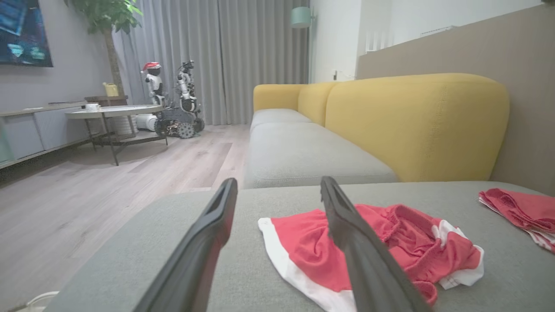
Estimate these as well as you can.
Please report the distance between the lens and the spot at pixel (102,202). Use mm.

1233 mm

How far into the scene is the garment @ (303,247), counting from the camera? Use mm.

298 mm

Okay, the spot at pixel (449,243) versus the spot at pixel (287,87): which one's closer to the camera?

The spot at pixel (449,243)

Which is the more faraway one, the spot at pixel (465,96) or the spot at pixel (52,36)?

The spot at pixel (52,36)

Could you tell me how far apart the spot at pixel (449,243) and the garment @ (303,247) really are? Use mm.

190 mm

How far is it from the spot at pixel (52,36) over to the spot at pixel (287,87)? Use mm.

2623 mm

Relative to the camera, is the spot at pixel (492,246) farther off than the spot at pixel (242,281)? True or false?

True

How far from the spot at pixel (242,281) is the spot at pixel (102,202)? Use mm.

1373 mm

